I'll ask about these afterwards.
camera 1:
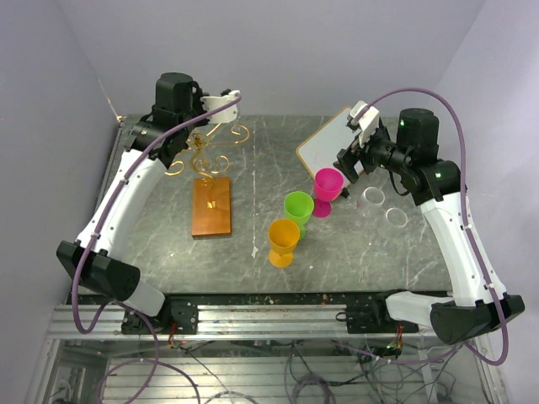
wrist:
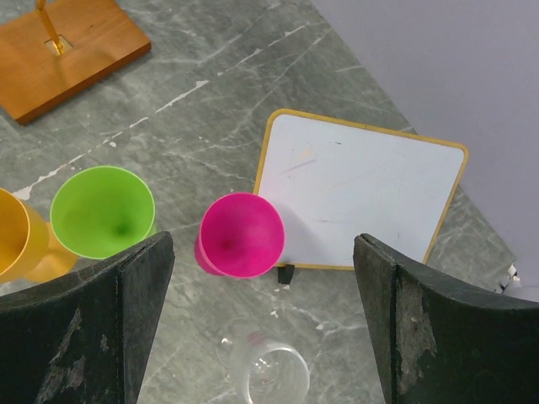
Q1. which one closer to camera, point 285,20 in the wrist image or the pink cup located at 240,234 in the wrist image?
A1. The pink cup located at 240,234 in the wrist image

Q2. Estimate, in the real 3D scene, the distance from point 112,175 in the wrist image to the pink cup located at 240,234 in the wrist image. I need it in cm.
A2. About 16.5 centimetres

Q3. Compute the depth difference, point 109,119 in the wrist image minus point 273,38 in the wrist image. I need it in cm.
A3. About -11.2 centimetres

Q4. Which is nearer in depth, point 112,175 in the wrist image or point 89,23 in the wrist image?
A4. Point 112,175 in the wrist image

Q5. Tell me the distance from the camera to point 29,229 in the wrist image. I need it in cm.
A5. About 26.4 centimetres

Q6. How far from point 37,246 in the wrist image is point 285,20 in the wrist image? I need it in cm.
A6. About 53.0 centimetres

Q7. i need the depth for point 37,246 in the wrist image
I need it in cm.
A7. About 28.0 centimetres

